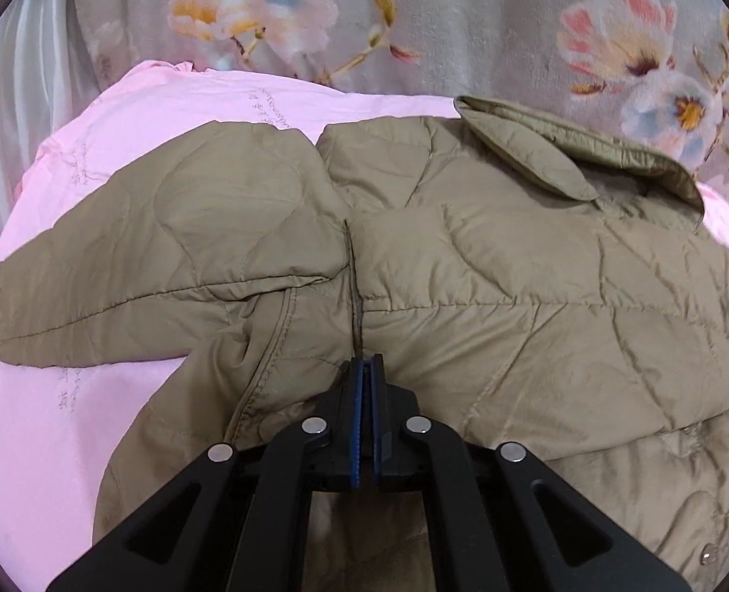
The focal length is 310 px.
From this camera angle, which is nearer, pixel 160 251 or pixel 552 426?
pixel 552 426

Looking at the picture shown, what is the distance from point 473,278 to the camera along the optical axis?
131 mm

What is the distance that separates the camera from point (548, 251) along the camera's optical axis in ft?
0.47

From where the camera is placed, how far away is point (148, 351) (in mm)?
114

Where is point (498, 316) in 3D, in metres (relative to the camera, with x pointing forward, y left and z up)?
(0.123, -0.058, -0.009)

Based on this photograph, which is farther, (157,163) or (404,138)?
(404,138)

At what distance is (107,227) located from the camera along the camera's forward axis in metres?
0.13

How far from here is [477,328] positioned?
11.9 cm

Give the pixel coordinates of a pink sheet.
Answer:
(60, 410)

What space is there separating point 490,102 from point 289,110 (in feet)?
0.63

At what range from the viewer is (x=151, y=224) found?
0.13 m

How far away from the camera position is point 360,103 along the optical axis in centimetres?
30.2

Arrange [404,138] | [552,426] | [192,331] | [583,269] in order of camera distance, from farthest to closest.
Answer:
[404,138] → [583,269] → [192,331] → [552,426]

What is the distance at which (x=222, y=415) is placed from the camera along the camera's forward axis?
0.329 ft

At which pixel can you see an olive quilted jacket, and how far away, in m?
(491, 272), 0.133 m

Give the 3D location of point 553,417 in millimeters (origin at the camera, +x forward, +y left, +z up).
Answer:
(95, -73, -48)

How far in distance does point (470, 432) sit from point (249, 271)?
11.0cm

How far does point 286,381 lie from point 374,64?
1.273 ft

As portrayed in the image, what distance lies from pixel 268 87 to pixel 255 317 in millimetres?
308
